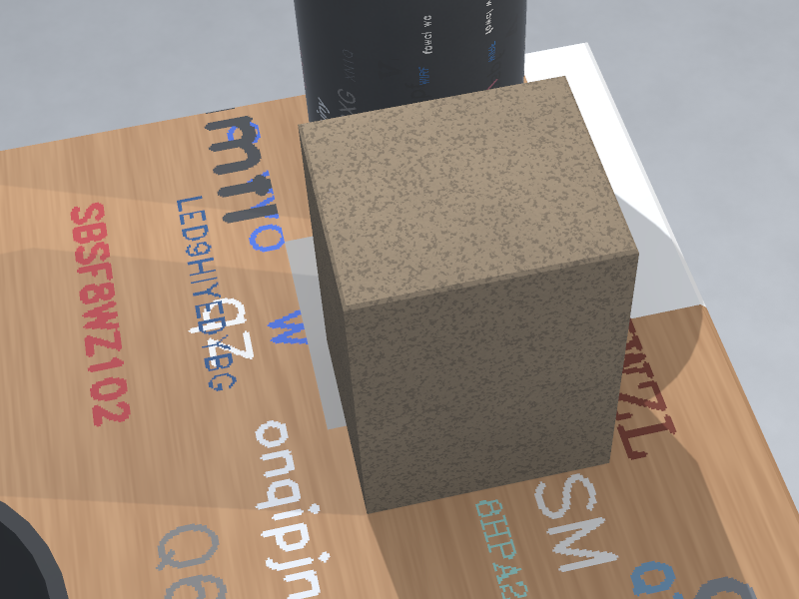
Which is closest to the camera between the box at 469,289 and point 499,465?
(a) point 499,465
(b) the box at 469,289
b
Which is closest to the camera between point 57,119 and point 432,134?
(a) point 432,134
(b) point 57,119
a
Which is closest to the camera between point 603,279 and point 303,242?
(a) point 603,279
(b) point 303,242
a
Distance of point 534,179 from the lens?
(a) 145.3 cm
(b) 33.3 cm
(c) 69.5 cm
b
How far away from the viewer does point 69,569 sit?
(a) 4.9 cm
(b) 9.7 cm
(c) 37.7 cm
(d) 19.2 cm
c
